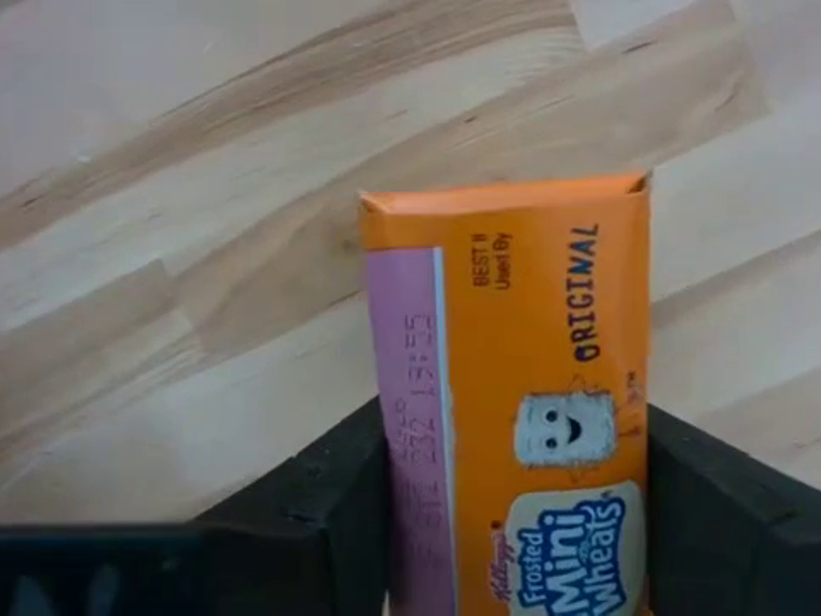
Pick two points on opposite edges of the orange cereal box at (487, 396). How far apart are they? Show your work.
True size ≈ 3.8 cm
Edge pixels: (380, 399), (644, 394)
Size in pixels = √((644 − 380)² + (399 − 394)²) = 264 px
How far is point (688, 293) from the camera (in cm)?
20.0
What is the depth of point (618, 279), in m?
0.074
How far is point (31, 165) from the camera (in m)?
0.198
